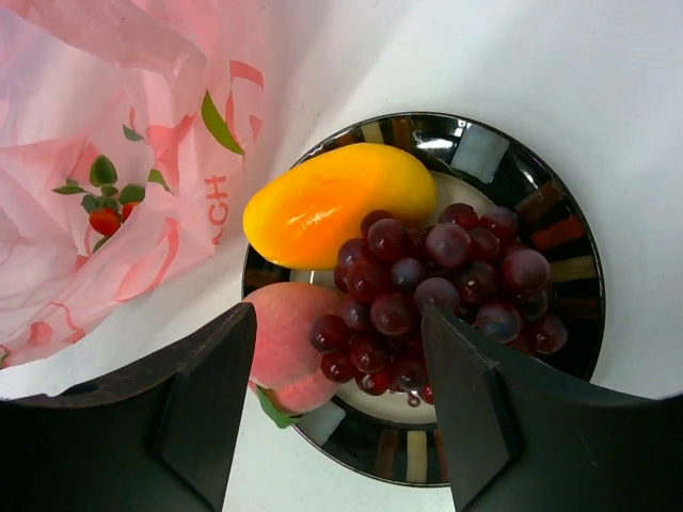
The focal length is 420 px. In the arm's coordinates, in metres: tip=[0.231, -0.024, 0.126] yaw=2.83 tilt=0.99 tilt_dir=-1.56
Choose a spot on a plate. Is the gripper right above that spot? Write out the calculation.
Plate: at (382, 437)
Spot straight below the gripper: (384, 305)
Offset right in the picture: about -0.028 m
Offset up in the picture: about -0.087 m
Picture right, in the arm's axes = (cos(yaw), sin(yaw)) = (cos(2.83), sin(2.83)) = (-0.952, 0.307)
Picture up, in the arm's axes = (-sin(yaw), cos(yaw)) = (-0.307, -0.952)
Move = offset right * picture right + offset up * picture up = -0.028 * (-0.952, 0.307) + (-0.087) * (-0.307, -0.952) = (0.053, 0.074) m
Goal = tip + move = (0.231, -0.024) + (0.053, 0.074) = (0.284, 0.050) m
Length of the move = sqrt(0.053^2 + 0.074^2) = 0.091 m
Lined up (within 0.02 m)? 0.091 >= 0.02, so no
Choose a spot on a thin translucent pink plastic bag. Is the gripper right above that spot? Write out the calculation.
Thin translucent pink plastic bag: at (147, 84)
Spot straight below the gripper: (384, 305)
Offset right in the picture: about -0.127 m
Offset up in the picture: about 0.121 m
Picture right, in the arm's axes = (cos(yaw), sin(yaw)) = (cos(2.83), sin(2.83)) = (-0.952, 0.307)
Picture up, in the arm's axes = (-sin(yaw), cos(yaw)) = (-0.307, -0.952)
Move = offset right * picture right + offset up * picture up = -0.127 * (-0.952, 0.307) + 0.121 * (-0.307, -0.952) = (0.084, -0.154) m
Goal = tip + move = (0.231, -0.024) + (0.084, -0.154) = (0.315, -0.178) m
Length of the move = sqrt(0.084^2 + (-0.154)^2) = 0.175 m
Lined up (within 0.02 m)? 0.175 >= 0.02, so no
